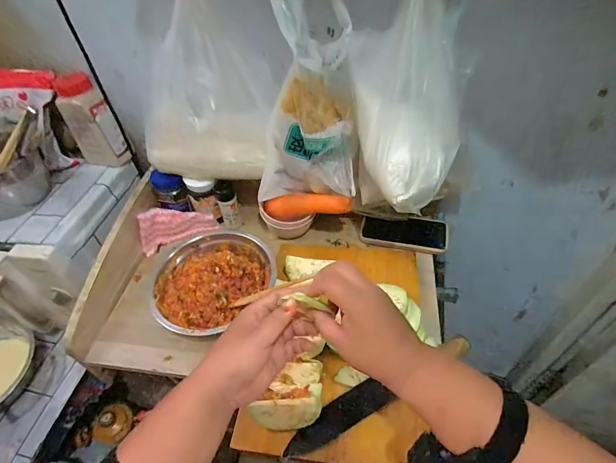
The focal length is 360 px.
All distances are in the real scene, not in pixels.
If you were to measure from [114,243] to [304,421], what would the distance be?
44.0 cm

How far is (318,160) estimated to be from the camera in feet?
1.961

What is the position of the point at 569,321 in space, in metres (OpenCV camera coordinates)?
(0.637, 0.218, 0.883)

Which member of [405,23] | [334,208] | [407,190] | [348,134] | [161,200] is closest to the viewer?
[405,23]

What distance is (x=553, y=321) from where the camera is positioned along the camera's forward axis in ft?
2.956

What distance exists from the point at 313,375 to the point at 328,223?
343mm

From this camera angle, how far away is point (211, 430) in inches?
13.59

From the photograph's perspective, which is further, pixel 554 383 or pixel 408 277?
pixel 554 383

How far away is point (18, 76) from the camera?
71.5 centimetres

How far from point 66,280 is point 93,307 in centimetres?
15.8

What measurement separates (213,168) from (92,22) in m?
0.331

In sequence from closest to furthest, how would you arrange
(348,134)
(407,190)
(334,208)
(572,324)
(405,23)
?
1. (405,23)
2. (407,190)
3. (348,134)
4. (334,208)
5. (572,324)

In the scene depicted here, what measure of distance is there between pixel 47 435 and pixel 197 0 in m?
0.807

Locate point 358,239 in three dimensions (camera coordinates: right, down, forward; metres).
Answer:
(0.101, 0.016, 0.719)

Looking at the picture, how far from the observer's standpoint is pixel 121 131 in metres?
0.749

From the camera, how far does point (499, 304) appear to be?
95.1cm

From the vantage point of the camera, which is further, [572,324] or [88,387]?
[572,324]

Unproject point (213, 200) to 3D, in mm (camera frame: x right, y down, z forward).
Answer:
(-194, -64, 748)

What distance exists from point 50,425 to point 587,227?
111.6 cm

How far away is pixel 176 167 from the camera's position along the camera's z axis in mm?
658

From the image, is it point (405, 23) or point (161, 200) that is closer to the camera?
point (405, 23)

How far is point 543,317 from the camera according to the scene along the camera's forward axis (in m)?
0.907

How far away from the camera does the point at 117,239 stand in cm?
64.8
